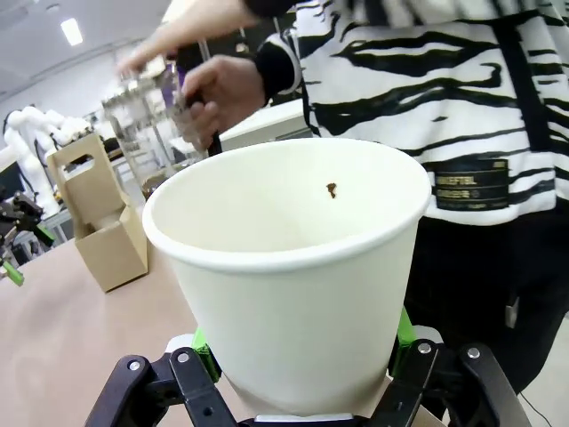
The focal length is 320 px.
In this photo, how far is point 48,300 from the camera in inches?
18.04

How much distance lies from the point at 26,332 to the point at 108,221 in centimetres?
24.6

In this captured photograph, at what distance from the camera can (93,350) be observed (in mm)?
321

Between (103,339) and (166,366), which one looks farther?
(103,339)

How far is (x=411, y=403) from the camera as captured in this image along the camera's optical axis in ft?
0.24

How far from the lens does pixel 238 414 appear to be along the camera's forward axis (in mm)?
220

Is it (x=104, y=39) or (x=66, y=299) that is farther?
(x=104, y=39)

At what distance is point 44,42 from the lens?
9.111 ft

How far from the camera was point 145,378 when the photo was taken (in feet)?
0.29

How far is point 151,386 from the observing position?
3.48 inches

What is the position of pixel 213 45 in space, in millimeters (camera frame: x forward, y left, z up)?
(5297, 1316, 3237)

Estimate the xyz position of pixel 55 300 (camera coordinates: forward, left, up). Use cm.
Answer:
(45.2, 40.0, -13.9)

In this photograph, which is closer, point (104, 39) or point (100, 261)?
point (100, 261)

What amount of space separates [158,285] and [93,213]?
0.630 ft

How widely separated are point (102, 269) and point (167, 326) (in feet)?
0.56

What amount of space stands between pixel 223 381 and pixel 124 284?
0.28 m

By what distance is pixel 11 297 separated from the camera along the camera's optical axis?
1.663ft
